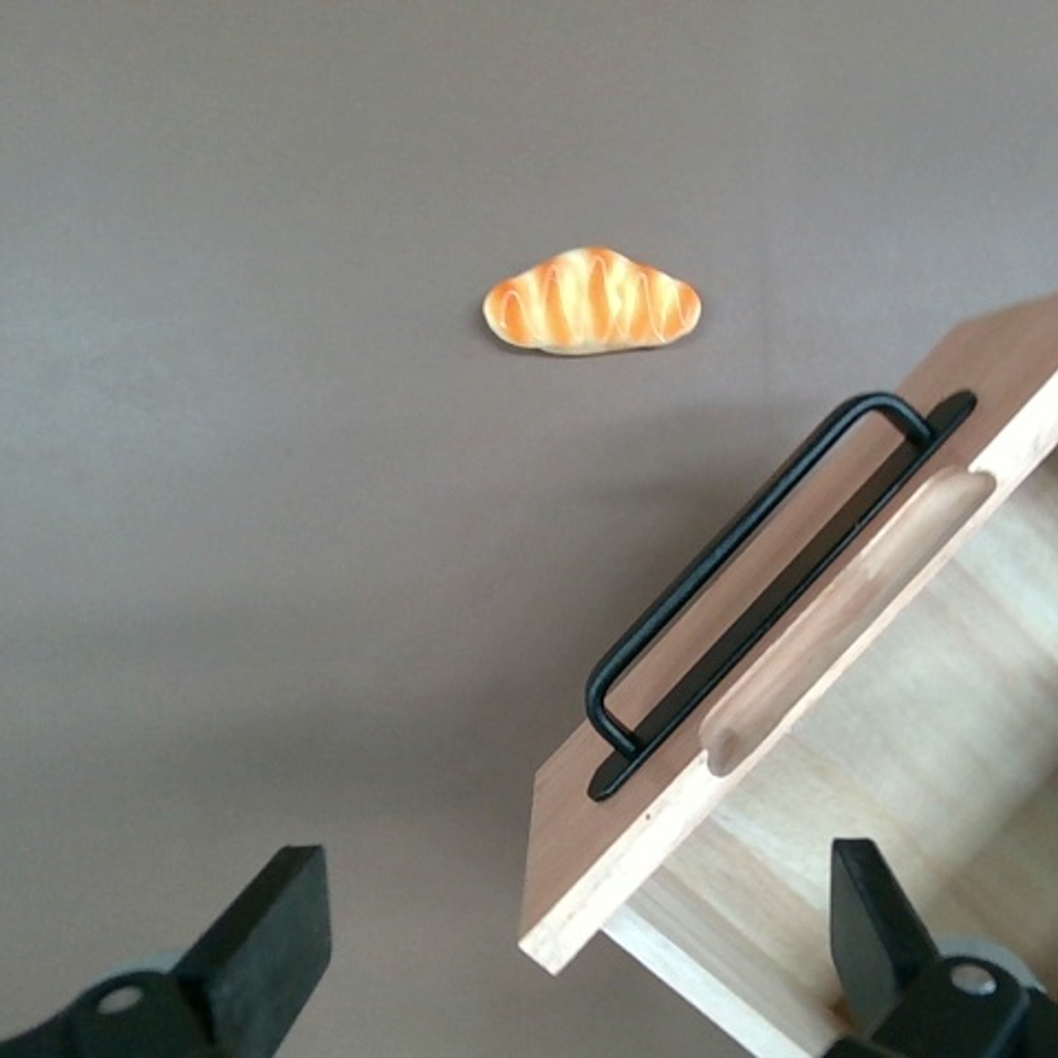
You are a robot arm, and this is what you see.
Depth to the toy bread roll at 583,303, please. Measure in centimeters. Approximately 51.8 cm.
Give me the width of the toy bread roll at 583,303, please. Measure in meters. Approximately 0.063 m.
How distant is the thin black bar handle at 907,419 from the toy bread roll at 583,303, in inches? Approximately 10.4 in.
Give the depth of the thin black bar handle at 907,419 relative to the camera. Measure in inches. Approximately 12.2 in.
